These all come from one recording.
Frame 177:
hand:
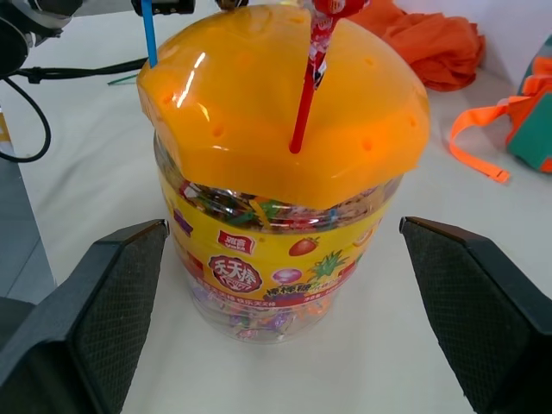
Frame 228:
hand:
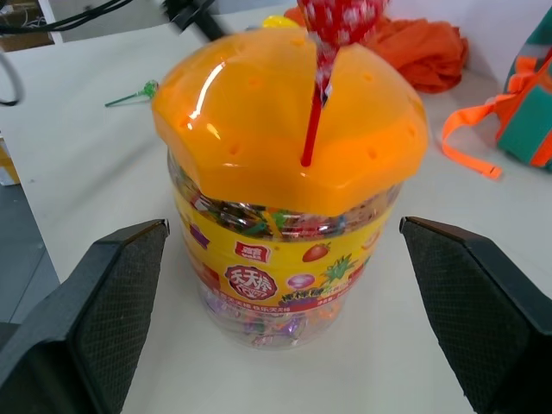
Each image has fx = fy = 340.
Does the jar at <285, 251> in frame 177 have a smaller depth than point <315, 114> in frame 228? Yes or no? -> no
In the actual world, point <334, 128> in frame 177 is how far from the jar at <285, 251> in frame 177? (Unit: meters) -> around 0.067 m
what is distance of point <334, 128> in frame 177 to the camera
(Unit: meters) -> around 0.129 m
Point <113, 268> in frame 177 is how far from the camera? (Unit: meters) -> around 0.068 m
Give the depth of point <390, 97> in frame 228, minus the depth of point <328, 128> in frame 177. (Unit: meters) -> 0.031 m
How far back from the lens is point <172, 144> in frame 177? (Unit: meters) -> around 0.143 m
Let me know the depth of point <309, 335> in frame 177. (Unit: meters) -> around 0.284 m
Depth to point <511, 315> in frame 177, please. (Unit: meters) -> around 0.060 m
